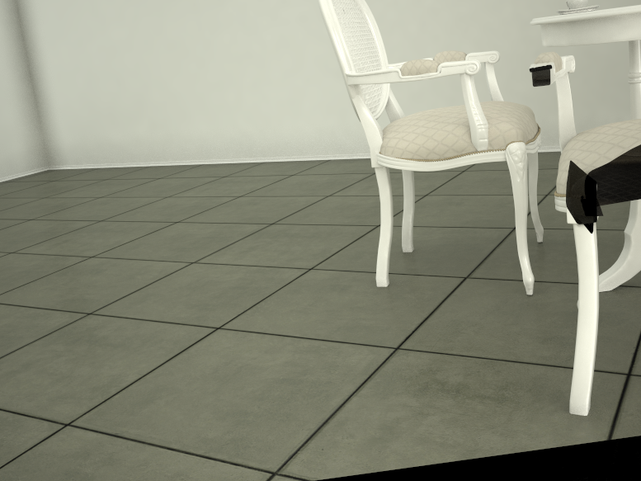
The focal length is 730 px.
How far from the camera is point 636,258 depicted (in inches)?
86.6

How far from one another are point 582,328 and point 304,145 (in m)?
4.08

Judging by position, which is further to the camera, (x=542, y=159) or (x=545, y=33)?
(x=542, y=159)

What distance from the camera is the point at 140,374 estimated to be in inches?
81.2

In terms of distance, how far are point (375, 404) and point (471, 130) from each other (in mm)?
907

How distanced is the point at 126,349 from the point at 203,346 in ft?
0.83

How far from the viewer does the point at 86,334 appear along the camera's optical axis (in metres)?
2.42

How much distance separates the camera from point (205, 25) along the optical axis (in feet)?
18.4

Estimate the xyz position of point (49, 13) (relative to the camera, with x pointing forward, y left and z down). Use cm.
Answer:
(638, 244, -204)

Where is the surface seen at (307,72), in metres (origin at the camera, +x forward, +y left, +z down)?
(5.27, 0.10, -1.24)

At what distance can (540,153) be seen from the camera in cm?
456

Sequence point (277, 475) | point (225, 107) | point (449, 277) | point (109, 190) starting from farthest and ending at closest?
point (225, 107) > point (109, 190) > point (449, 277) > point (277, 475)

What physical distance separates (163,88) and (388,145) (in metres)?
4.05

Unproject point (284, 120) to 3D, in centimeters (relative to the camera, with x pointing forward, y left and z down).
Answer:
(549, 28, -91)

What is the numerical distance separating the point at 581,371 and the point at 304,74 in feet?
13.4

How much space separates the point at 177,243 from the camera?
3.46m

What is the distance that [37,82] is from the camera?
671cm

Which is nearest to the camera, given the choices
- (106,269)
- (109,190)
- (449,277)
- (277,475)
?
(277,475)

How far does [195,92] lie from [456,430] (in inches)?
186

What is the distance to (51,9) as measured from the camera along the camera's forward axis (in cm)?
636

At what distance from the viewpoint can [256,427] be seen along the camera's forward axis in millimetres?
1698

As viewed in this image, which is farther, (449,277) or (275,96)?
(275,96)

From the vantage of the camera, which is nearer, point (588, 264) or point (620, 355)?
point (588, 264)
